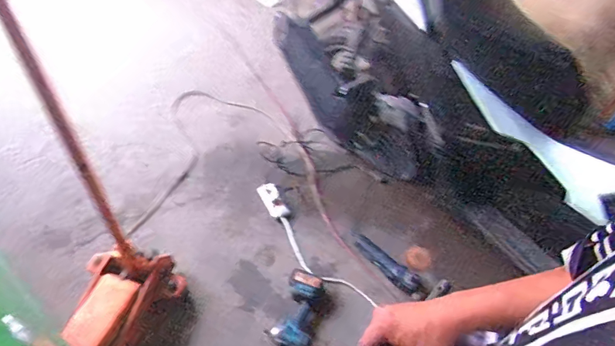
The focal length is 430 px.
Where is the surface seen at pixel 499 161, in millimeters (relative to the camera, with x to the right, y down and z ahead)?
(535, -32, 1198)

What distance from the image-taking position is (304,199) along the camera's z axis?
5.785 ft

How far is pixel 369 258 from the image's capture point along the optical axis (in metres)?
1.536

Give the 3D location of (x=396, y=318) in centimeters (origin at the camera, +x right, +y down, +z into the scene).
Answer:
(10.1, 16.5, 48.9)

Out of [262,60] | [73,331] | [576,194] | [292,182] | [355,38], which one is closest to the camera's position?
[576,194]

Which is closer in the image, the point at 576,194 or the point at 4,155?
the point at 576,194

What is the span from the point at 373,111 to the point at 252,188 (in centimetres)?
60.0

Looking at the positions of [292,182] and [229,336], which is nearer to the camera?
[229,336]

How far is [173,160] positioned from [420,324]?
5.215 ft

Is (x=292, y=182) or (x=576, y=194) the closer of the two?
(x=576, y=194)

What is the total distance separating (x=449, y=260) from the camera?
1.361m

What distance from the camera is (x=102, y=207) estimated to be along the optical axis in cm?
114.4

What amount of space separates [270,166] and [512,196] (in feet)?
3.123

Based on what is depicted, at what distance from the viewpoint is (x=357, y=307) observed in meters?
1.439

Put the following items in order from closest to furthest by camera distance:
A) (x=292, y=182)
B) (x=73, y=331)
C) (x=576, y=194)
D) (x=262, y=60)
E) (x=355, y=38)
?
1. (x=576, y=194)
2. (x=73, y=331)
3. (x=355, y=38)
4. (x=292, y=182)
5. (x=262, y=60)

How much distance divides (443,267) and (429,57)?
2.197ft

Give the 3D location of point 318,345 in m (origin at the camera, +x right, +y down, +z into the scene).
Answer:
(0.036, 0.551, 1.371)

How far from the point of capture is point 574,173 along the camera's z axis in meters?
1.073

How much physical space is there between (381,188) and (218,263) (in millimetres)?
671

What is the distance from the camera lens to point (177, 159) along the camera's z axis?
188.8 centimetres

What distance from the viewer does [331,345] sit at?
136.7 cm

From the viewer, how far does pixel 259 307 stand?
4.709ft

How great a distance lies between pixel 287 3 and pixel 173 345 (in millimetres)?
2101
